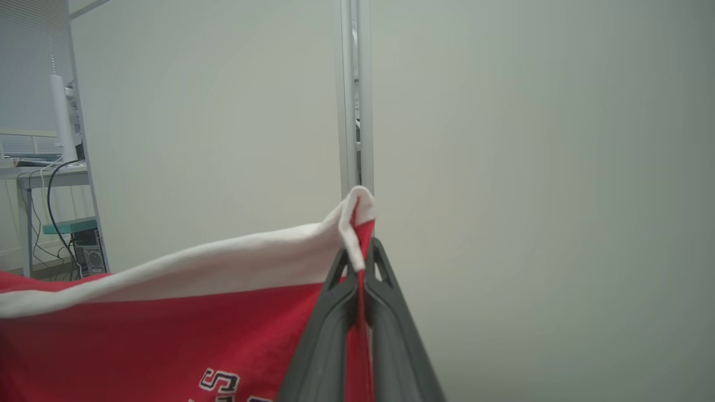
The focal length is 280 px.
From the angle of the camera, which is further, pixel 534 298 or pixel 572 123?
pixel 534 298

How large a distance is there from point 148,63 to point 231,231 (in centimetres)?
54.8

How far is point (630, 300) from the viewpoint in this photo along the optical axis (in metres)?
0.472

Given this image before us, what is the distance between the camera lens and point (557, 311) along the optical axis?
1.710 feet

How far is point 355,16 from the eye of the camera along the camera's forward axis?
0.554 m

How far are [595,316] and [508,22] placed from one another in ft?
1.826

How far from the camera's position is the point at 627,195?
44.7 cm

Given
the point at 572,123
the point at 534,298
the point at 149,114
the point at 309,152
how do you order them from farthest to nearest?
the point at 149,114 > the point at 309,152 > the point at 534,298 > the point at 572,123

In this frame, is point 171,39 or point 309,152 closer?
point 309,152

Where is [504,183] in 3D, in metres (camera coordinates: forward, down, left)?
(0.516, -0.075, -0.279)

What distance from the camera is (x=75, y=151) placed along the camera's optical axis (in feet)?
3.850

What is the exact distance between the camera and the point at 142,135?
83.4 cm

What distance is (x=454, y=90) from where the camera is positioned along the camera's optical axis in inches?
20.36

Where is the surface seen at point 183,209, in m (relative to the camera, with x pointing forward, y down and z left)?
(0.828, -0.044, 0.521)

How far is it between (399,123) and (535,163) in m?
0.265

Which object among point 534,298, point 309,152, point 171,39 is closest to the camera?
point 534,298

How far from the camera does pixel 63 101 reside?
1.140 meters

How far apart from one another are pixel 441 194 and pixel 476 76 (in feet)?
0.737

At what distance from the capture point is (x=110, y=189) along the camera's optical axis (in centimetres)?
94.7

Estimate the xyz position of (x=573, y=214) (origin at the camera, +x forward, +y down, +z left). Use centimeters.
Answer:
(48.3, -1.6, -39.0)

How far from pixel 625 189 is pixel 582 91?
0.591ft

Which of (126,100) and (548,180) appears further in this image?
(126,100)

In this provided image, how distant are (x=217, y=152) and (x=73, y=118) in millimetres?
1027
